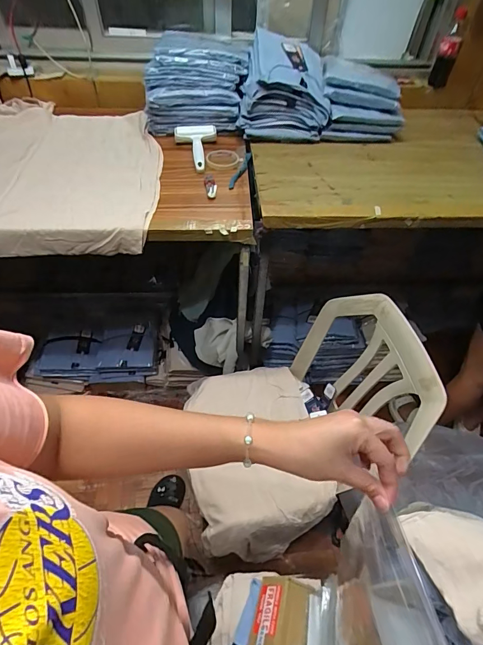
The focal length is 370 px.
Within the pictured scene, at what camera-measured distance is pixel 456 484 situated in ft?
3.318

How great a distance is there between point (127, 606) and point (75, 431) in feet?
0.467

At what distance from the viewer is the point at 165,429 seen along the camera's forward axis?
0.341 metres

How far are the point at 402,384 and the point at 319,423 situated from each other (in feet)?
1.623

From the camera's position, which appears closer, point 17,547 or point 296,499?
point 17,547

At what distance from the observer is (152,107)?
1.019 metres

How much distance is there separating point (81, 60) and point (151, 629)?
149.2 cm

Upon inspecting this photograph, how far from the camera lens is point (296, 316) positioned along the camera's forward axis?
1.498 meters

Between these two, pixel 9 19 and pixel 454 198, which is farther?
pixel 9 19

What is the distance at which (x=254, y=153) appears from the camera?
102.4 cm

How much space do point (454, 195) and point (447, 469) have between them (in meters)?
0.751

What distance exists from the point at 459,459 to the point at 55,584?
118.5cm

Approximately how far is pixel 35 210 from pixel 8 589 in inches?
33.94

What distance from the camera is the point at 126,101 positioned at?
133.2cm

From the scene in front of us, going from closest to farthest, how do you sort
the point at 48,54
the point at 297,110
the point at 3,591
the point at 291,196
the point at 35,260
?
the point at 3,591
the point at 291,196
the point at 297,110
the point at 48,54
the point at 35,260

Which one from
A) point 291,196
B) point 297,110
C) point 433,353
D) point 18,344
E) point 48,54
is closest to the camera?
point 18,344

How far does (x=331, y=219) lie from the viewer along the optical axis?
836mm

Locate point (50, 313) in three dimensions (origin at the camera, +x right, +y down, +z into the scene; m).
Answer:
(-0.855, -0.041, 1.653)

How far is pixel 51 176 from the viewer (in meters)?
0.926

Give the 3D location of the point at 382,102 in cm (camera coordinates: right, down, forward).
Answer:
(39.4, -61.5, 103.4)

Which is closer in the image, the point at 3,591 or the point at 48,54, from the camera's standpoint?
the point at 3,591

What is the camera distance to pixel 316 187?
2.986 feet

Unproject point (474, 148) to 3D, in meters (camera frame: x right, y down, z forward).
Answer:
(0.687, -0.514, 1.092)
